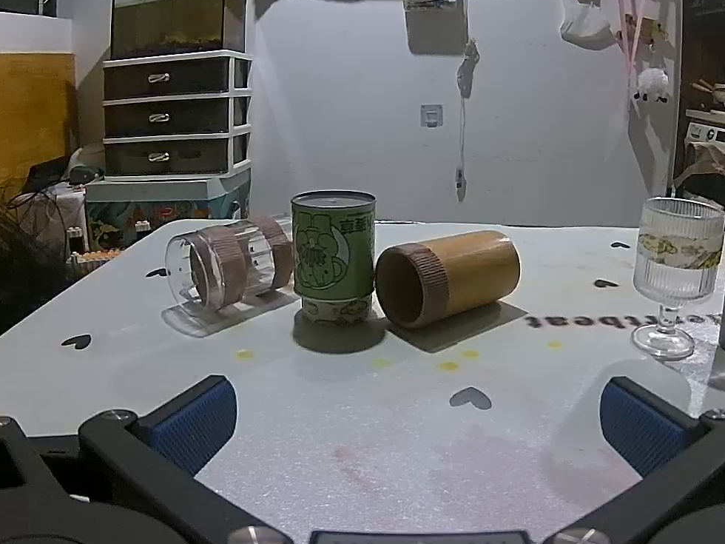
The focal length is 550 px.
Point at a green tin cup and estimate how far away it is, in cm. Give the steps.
Position in the image: (331, 221)
Edge pixels: (294, 257), (373, 257)
Size in pixels = 373 - 294 = 79 px
Physical size: about 6.7 cm
Distance = focal length * physical size / size in pixels = 550 * 6.7 / 79 = 46.6 cm
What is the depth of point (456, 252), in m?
0.474
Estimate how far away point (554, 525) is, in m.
0.250
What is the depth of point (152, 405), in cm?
33.8
